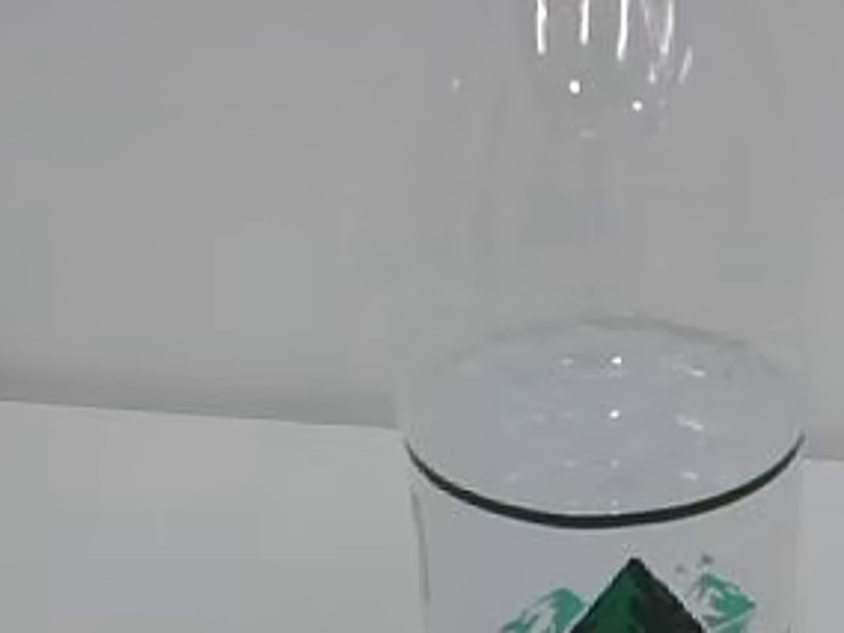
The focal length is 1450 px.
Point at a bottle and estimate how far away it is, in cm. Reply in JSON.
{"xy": [604, 387], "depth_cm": 20.2}
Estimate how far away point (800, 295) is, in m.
0.448
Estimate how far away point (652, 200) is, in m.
0.437
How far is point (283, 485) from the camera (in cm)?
45.3
